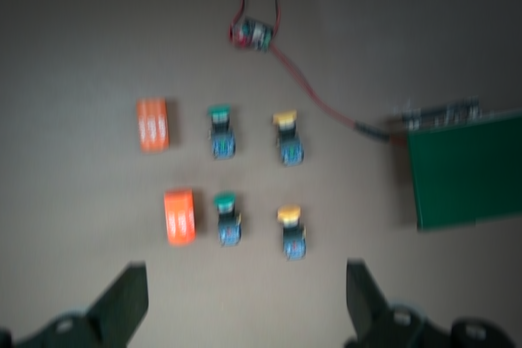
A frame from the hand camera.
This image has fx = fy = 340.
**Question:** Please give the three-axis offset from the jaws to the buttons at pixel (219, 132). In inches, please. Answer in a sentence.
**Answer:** It's 2.8 inches left, 1.8 inches up and 15.3 inches forward.

